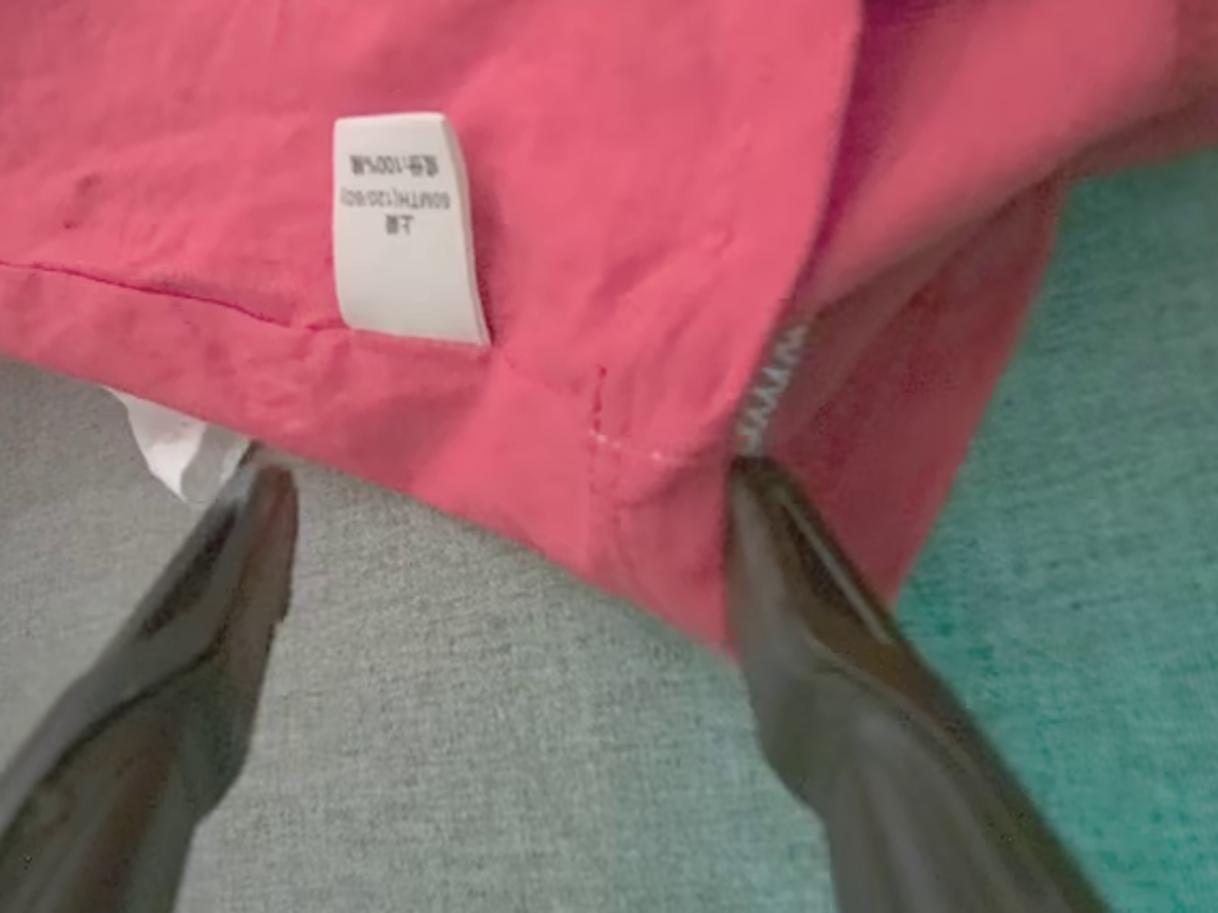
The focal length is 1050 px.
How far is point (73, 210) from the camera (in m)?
0.199
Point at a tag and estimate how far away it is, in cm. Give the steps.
Pixel: (408, 269)
Edge pixels: (385, 116), (415, 338)
Size in pixels = sqrt((415 - 385)^2 + (338 - 116)^2) = 224 px
Real size: about 3.2 cm
Depth = focal length * real size / size in pixels = 1050 * 3.2 / 224 = 15.0 cm
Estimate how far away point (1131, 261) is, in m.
0.114
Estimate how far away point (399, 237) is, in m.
0.150
